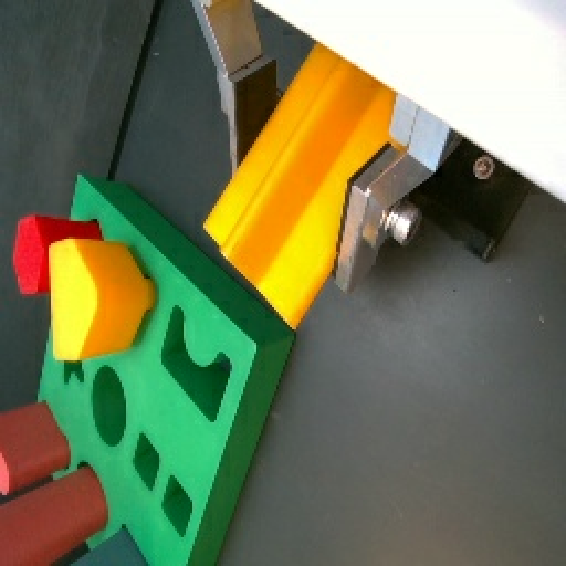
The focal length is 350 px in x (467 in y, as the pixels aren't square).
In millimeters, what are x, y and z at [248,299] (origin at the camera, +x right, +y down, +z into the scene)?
(-21, 8, 266)

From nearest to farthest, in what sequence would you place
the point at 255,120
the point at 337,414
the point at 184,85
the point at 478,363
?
the point at 255,120, the point at 478,363, the point at 337,414, the point at 184,85

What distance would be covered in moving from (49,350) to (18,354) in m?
0.101

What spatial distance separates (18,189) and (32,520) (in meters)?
0.242

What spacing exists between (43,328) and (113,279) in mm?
248

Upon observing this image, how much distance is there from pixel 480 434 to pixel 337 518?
106 millimetres

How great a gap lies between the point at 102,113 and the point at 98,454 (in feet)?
0.811

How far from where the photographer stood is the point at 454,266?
0.657 ft

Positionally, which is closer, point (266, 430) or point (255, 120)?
point (255, 120)

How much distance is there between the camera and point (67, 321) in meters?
0.239

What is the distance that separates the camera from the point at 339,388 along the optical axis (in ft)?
0.785

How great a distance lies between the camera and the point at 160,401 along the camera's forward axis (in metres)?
0.264

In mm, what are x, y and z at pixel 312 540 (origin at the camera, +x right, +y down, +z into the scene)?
(27, 140, 252)

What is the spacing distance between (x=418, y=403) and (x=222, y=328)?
129 millimetres

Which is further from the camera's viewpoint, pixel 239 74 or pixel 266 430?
pixel 266 430

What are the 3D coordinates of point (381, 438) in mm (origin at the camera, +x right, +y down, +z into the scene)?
(68, 75, 224)

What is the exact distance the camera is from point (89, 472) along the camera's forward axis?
1.029 ft

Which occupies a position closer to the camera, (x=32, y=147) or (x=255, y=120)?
(x=255, y=120)

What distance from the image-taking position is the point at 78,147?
0.352 m

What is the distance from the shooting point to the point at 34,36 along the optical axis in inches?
12.35

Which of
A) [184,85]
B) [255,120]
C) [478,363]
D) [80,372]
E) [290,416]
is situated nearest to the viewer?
[255,120]

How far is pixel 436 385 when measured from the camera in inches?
8.12

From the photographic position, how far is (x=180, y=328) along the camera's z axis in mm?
271
